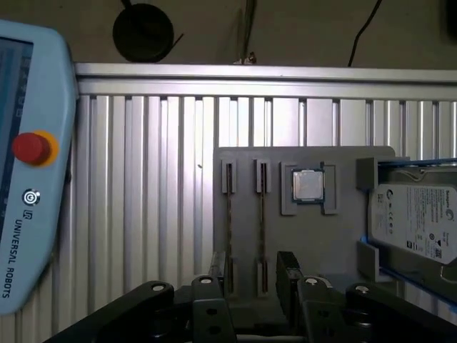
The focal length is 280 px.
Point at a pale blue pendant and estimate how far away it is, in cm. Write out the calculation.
Position in the image: (50, 107)
Endpoints: (38, 26), (38, 279)
Size in the image = 279 − 26 = 253 px
Physical size ≈ 25.6 cm
Depth = focal length × physical size ÷ size in the image = 280 × 25.6 ÷ 253 = 28.3 cm
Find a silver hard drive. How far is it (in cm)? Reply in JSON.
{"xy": [414, 222], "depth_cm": 24.0}
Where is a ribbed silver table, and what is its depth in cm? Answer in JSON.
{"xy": [143, 179], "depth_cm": 31.7}
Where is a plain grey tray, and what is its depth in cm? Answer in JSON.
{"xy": [335, 244], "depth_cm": 31.6}
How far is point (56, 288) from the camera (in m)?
0.314
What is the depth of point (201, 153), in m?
0.319
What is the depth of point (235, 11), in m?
1.147
